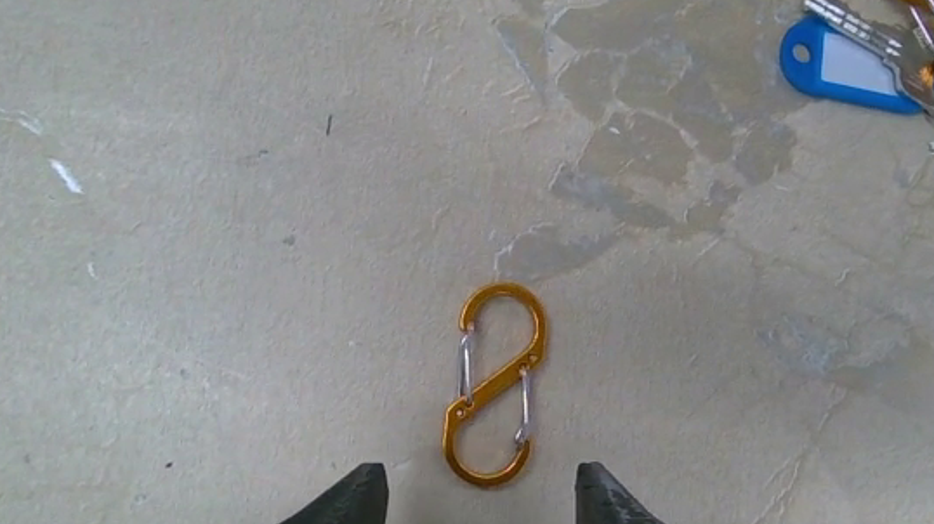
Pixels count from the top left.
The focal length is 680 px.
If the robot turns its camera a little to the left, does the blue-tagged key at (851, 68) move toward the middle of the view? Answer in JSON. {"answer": "no"}
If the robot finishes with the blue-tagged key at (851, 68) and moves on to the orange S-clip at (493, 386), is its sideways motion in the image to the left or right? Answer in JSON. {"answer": "left"}
